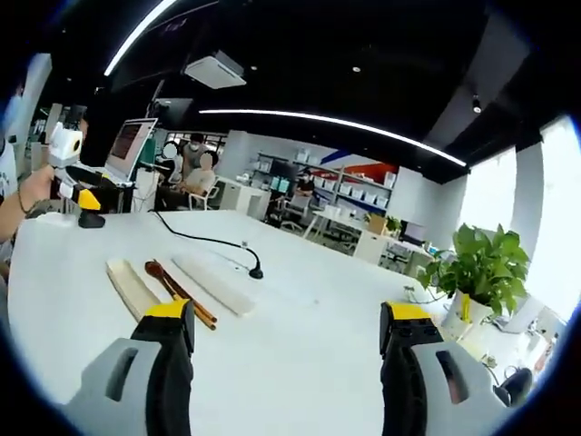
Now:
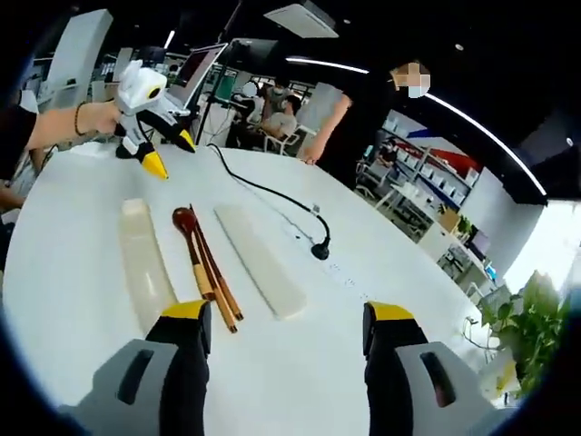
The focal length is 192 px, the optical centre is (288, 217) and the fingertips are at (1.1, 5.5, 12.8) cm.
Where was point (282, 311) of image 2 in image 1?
[241, 312]
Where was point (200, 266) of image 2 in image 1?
[176, 296]
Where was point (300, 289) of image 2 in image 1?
[250, 299]
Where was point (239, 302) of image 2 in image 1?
[210, 312]
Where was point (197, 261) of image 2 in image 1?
[173, 293]
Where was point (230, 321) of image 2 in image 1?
[208, 322]
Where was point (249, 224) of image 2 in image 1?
[199, 264]
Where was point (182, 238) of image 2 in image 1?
[157, 281]
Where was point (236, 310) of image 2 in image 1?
[211, 316]
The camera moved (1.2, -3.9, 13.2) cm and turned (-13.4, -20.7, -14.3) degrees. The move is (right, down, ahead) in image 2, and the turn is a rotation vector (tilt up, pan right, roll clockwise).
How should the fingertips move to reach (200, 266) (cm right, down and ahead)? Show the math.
Match in image 1: (176, 296)
Lens distortion: too large to triangulate
Estimated depth ≈ 22.4 cm
Right of the camera ≈ -11.4 cm
Down from the camera ≈ 6.4 cm
From the fingertips = (right, down, depth) − fingertips = (-11.4, 6.4, 22.4) − (1.1, 5.5, 12.8) = (-12.5, 0.9, 9.6) cm
Is that point where the fingertips would close? no
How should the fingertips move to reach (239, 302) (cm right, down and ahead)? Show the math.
Match in image 1: (210, 312)
Lens distortion: too large to triangulate
Estimated depth ≈ 21.4 cm
Right of the camera ≈ -6.1 cm
Down from the camera ≈ 10.5 cm
From the fingertips = (right, down, depth) − fingertips = (-6.1, 10.5, 21.4) − (1.1, 5.5, 12.8) = (-7.2, 5.0, 8.6) cm
Is that point where the fingertips would close? no
